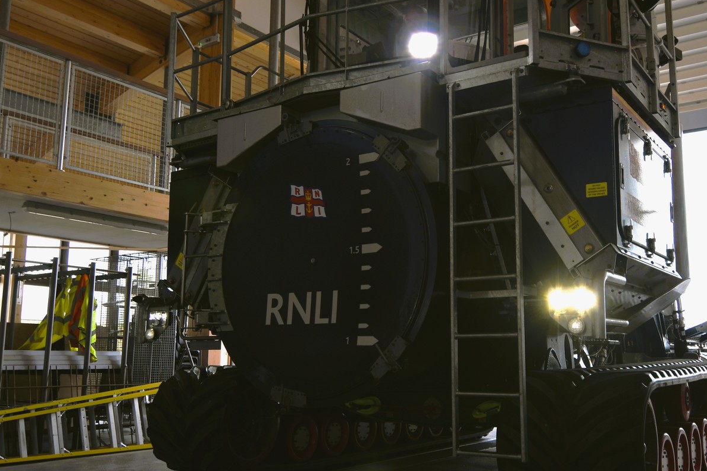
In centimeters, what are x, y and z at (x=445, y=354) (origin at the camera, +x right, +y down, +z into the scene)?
(65, 84, 501)

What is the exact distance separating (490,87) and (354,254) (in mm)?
1476

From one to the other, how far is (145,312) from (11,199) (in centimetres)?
341

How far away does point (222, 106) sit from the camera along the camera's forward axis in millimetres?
6144

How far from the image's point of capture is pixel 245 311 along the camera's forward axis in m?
5.46

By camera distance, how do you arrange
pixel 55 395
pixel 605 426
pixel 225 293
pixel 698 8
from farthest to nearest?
pixel 698 8, pixel 55 395, pixel 225 293, pixel 605 426

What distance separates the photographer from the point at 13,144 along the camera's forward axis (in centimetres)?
1387

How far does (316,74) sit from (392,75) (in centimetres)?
65

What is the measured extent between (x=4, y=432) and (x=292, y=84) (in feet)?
17.5

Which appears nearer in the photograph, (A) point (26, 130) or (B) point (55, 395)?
(B) point (55, 395)

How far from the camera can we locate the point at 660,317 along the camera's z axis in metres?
6.80

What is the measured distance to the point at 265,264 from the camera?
5.39 m

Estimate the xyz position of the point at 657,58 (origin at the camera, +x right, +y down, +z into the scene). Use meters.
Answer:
(2.64, -1.54, 6.09)

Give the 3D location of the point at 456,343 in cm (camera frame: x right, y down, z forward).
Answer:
(64, 68, 443)

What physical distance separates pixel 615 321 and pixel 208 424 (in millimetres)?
3239

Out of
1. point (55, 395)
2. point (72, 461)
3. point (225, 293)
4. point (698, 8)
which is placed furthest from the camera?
point (698, 8)

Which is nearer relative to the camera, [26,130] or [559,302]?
[559,302]

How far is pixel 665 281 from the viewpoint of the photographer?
5.95 meters

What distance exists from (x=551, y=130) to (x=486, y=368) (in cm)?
173

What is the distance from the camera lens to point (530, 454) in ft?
13.2

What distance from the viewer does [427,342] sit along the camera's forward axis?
490 cm

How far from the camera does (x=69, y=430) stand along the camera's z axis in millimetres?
9416

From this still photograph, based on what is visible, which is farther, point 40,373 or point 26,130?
point 26,130
